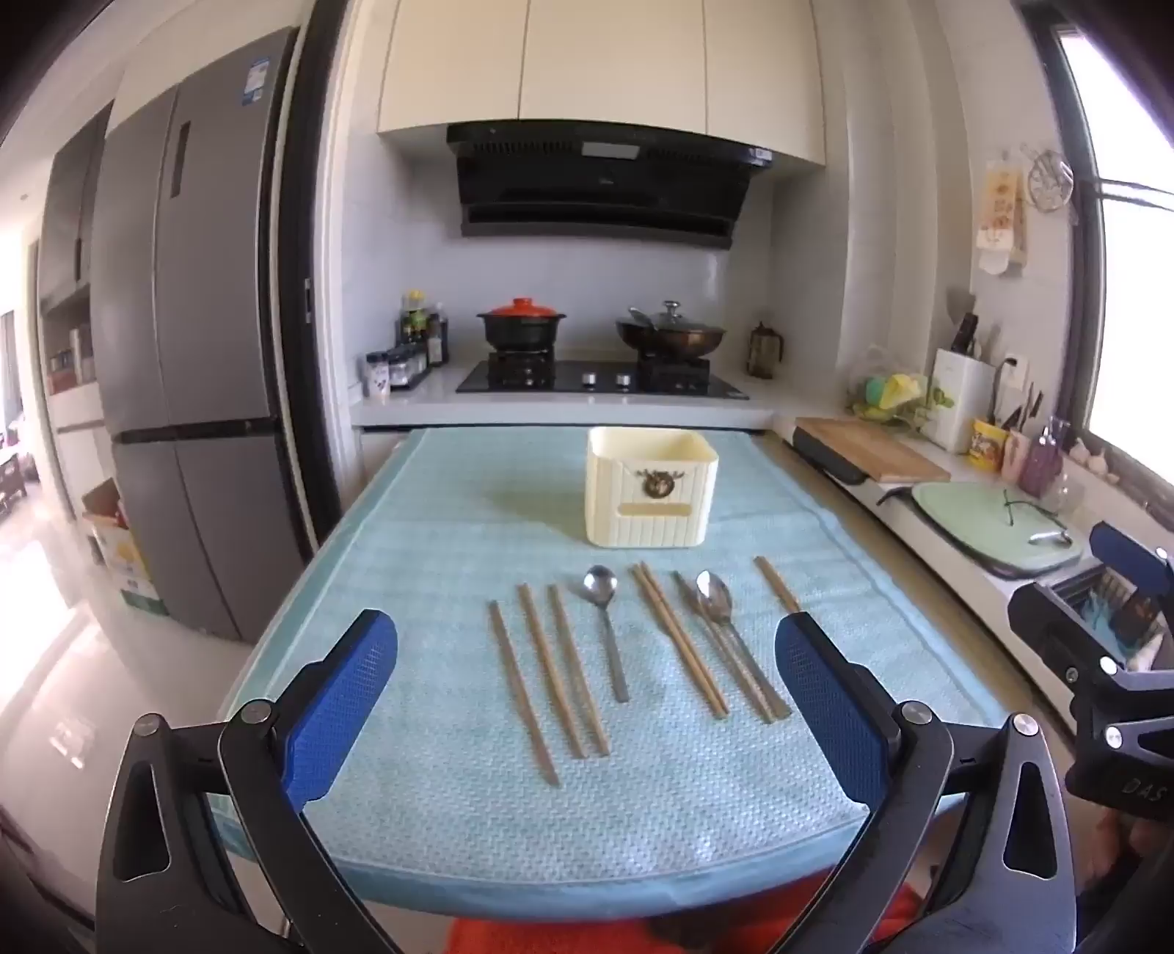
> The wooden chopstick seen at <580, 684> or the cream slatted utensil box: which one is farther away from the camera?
the cream slatted utensil box
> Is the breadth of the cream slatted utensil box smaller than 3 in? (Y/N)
N
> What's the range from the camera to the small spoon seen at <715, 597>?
18.6 in
